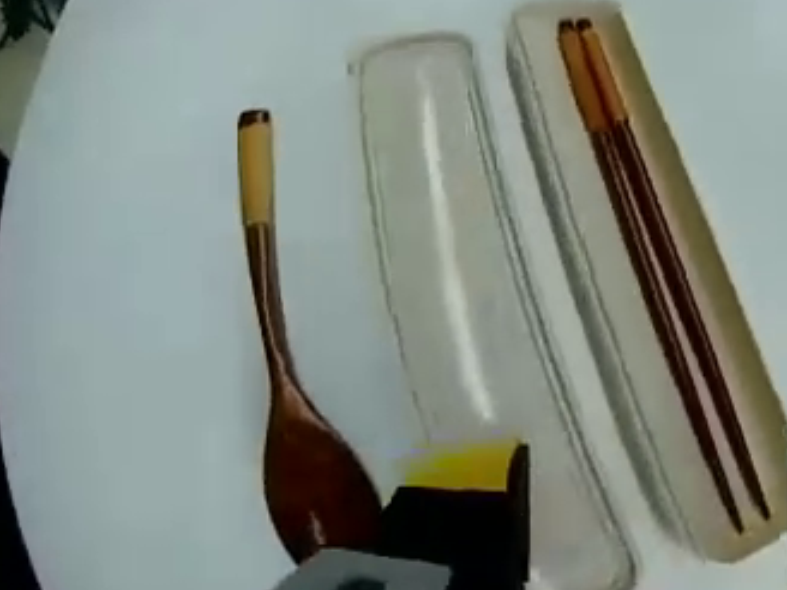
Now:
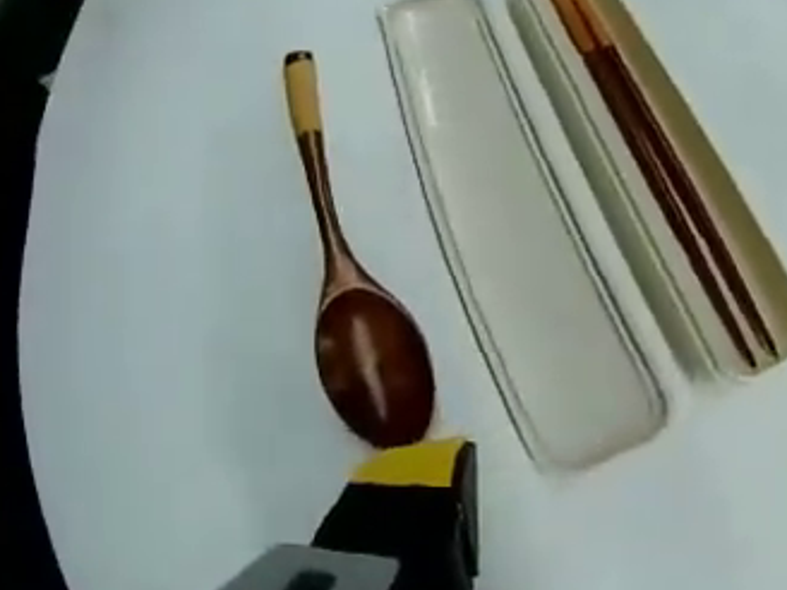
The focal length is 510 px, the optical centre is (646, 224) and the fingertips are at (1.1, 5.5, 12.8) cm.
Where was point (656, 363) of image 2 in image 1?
[625, 518]
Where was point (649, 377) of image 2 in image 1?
[616, 534]
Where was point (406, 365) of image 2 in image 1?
[351, 510]
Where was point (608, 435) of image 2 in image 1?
out of view
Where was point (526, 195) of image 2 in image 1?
[499, 311]
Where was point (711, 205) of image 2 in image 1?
[713, 327]
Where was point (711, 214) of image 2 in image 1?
[714, 345]
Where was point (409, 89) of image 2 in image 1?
[378, 163]
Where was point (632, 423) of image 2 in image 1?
[596, 584]
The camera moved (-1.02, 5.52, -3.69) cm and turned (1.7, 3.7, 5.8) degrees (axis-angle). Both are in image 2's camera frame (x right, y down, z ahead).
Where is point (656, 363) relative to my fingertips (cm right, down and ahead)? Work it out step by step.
Match in image 1: (625, 518)
Lens distortion: too large to triangulate
Depth ≈ 19.4 cm
Right of the camera = (x - centre x) · depth / focal length = (656 - 646) · 19.4 / 510 = 0.4 cm
Down from the camera = (y - centre y) · depth / focal length = (363 - 224) · 19.4 / 510 = 5.3 cm
From the fingertips = (right, down, depth) - fingertips = (0.4, 5.3, 19.4) - (1.1, 5.5, 12.8) = (-0.7, -0.2, 6.6) cm
Between the fingers? no
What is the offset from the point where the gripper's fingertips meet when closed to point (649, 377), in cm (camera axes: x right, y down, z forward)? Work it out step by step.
Match in image 1: (616, 534)
Lens distortion: too large to triangulate
Depth ≈ 19.0 cm
Right of the camera ≈ 0.1 cm
Down from the camera ≈ 5.9 cm
From the fingertips = (right, down, depth) - fingertips = (0.1, 5.9, 19.0) - (1.1, 5.5, 12.8) = (-1.0, 0.4, 6.2) cm
Between the fingers? no
